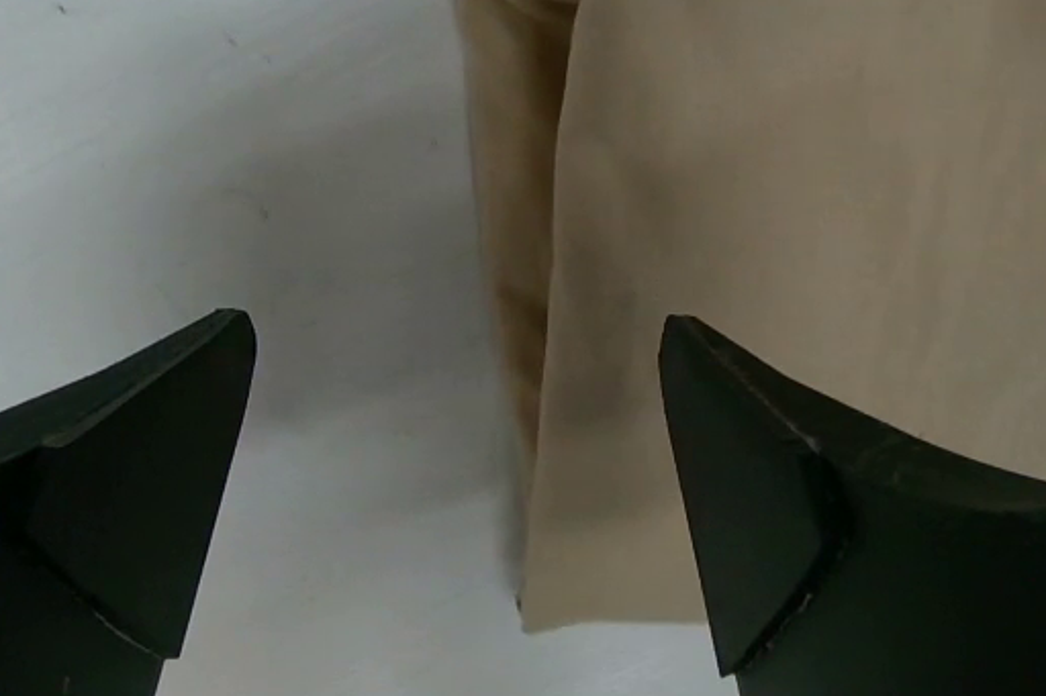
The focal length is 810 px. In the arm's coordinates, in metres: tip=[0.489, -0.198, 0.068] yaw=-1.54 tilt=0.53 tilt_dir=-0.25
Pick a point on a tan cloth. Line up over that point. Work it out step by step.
Tan cloth: pixel (812, 52)
Going straight down, the gripper lands at: (428, 234)
Error right in the picture ≈ 0.077 m
Error up in the picture ≈ 0.047 m
Picture right, in the arm's axes = (cos(yaw), sin(yaw)) = (cos(-1.54), sin(-1.54)) = (0.031, -1.000)
Picture up, in the arm's axes = (-sin(yaw), cos(yaw)) = (1.000, 0.031)
Move = error right · picture right + error up · picture up = 0.077 · (0.031, -1.000) + 0.047 · (1.000, 0.031) = (0.049, -0.076) m
New position = tip + move = (0.489, -0.198) + (0.049, -0.076) = (0.538, -0.274) m
Length of the move = √(0.049² + (-0.076)²) = 0.090 m
Already lined up (within 0.02 m)? 0.090 ≥ 0.02, so no
